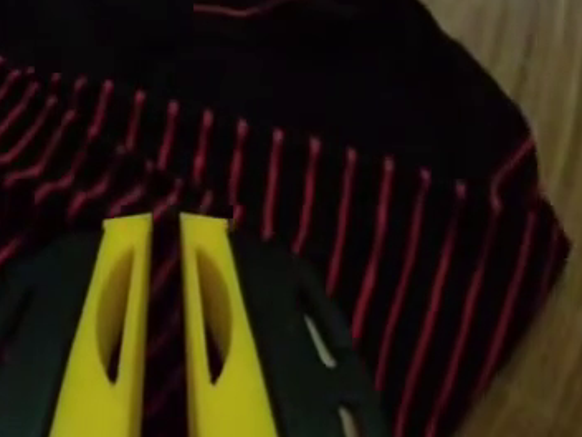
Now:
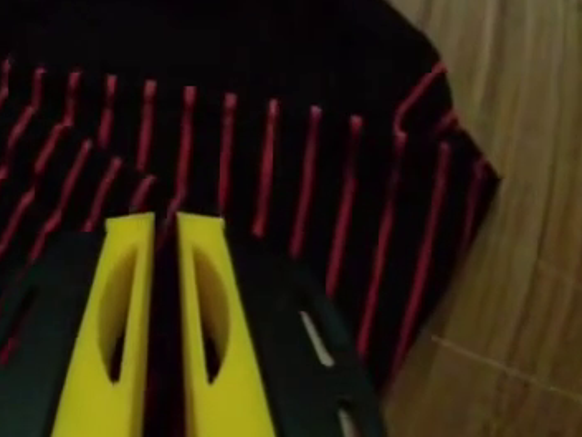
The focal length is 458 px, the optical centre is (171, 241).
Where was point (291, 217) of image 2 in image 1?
[396, 270]
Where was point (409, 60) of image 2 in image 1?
[506, 132]
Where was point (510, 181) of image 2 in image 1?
[578, 248]
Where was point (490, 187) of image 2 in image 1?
[562, 254]
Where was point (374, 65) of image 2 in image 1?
[475, 137]
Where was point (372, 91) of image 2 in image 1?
[474, 159]
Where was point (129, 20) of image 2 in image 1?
[256, 68]
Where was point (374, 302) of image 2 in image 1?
[459, 350]
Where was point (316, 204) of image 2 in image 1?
[418, 260]
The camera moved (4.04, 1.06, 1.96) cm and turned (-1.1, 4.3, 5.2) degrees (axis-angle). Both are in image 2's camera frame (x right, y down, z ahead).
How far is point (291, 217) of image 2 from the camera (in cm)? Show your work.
Match in image 1: (396, 270)
Lens distortion: too large to triangulate
Depth ≈ 18.8 cm
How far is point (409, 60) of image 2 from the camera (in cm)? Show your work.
Match in image 1: (506, 132)
Lens distortion: too large to triangulate
Depth ≈ 18.7 cm
